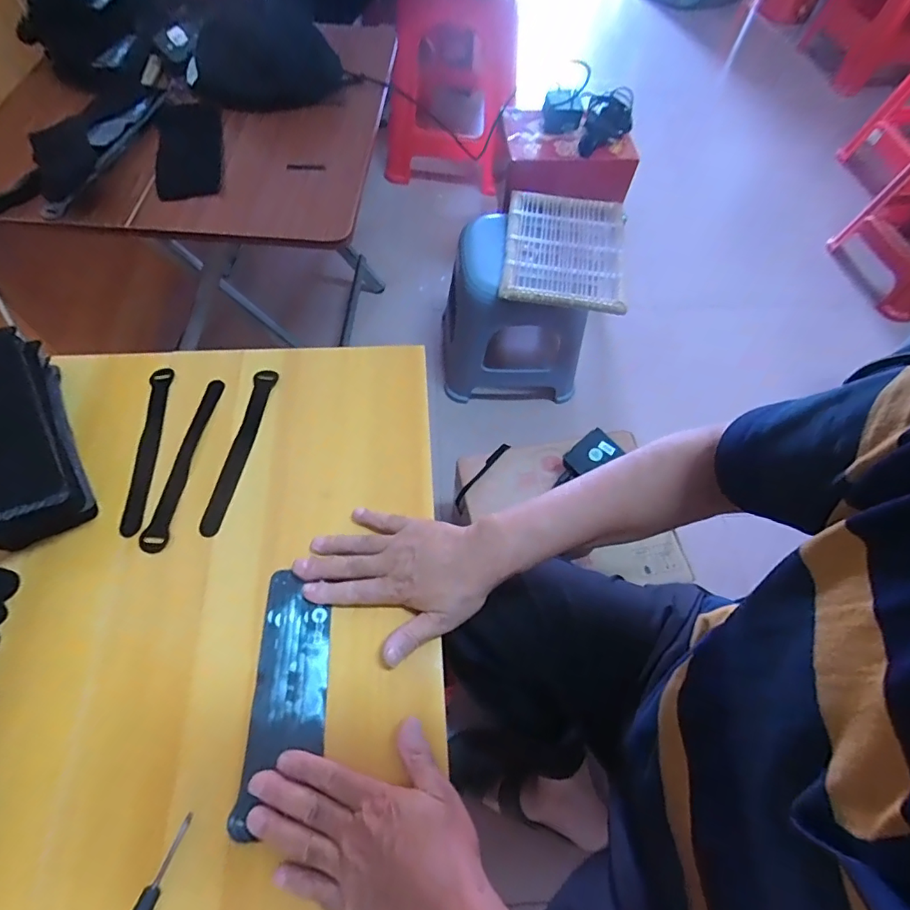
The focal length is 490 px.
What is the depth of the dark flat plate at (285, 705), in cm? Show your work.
Opposite edges: (290, 571), (242, 843)
True span ≈ 23.0 cm
Span in pixels = sqrt((290 - 242)^2 + (843 - 571)^2) = 276 px
Distance = focal length * true span / span in pixels = 490 * 23.0 / 276 = 40.8 cm
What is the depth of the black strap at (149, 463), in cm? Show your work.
Opposite edges: (163, 368), (128, 538)
True span ≈ 18.3 cm
Span in pixels = sqrt((163 - 128)^2 + (538 - 368)^2) = 174 px
Distance = focal length * true span / span in pixels = 490 * 18.3 / 174 = 51.5 cm
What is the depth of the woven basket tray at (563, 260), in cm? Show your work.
Opposite edges: (504, 252), (623, 252)
True span ≈ 22.8 cm
Span in pixels = 623 - 504 = 119 px
Distance = focal length * true span / span in pixels = 490 * 22.8 / 119 = 93.9 cm
